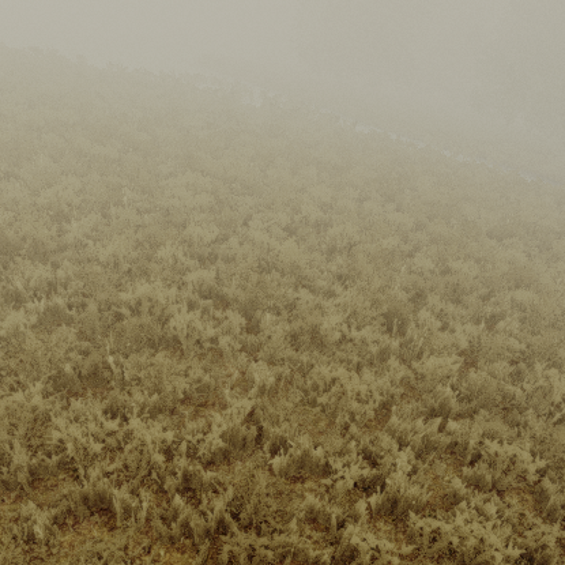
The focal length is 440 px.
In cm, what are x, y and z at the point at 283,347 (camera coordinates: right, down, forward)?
(5, 82, 541)

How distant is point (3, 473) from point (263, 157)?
11421mm

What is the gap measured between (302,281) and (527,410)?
148 inches

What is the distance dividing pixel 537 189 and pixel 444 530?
56.3ft

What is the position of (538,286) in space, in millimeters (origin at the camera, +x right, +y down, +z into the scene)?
(5202, 86, 8279)

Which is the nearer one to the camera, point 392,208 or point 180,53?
point 392,208

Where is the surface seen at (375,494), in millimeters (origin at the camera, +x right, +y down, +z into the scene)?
(821, 1863, 3633)

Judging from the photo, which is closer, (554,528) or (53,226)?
(554,528)

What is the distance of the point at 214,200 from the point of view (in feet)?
31.4

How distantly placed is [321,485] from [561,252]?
9.12 metres

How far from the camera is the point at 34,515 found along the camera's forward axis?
132 inches

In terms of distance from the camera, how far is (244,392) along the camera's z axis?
5010 mm

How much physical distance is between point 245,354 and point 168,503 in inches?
77.8

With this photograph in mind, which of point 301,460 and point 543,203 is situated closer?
point 301,460

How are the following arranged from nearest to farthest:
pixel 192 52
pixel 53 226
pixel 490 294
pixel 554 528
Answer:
pixel 554 528 < pixel 53 226 < pixel 490 294 < pixel 192 52

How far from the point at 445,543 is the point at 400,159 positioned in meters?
15.0

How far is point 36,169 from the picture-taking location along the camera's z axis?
368 inches

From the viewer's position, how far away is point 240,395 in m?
4.96

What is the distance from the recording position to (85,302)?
5905mm

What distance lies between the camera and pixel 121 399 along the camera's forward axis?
14.1ft

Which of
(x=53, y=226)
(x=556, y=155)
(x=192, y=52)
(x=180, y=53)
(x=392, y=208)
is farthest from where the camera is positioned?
(x=192, y=52)
